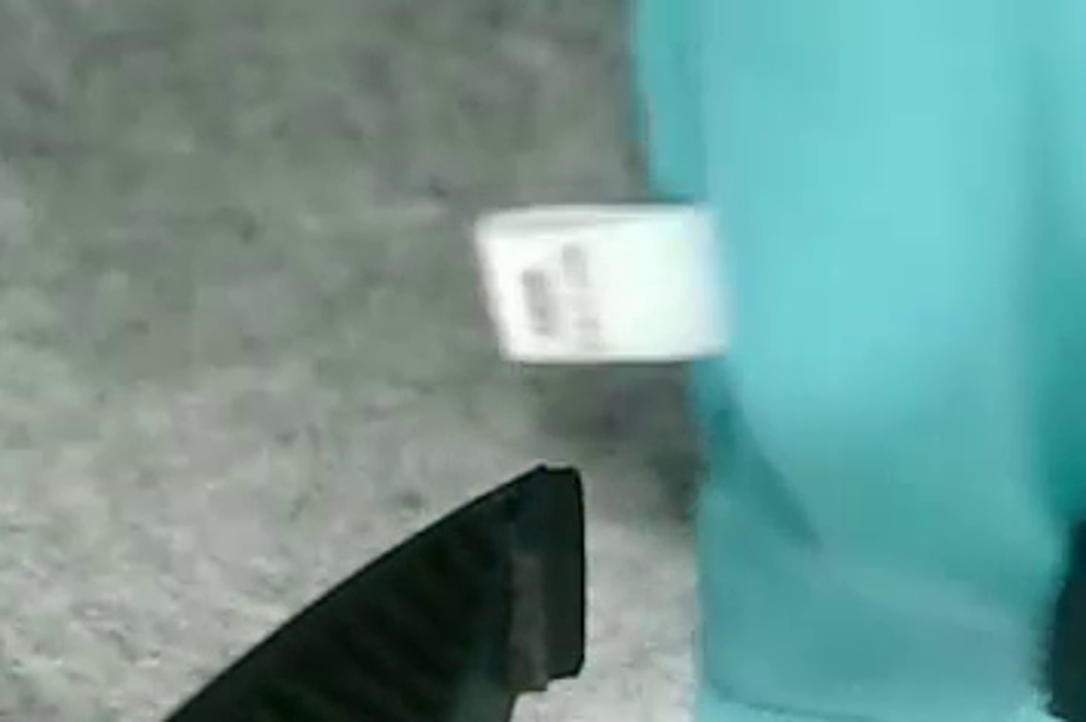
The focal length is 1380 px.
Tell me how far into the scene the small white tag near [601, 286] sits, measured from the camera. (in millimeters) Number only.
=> 99
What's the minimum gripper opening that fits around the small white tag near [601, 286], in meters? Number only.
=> 0.017
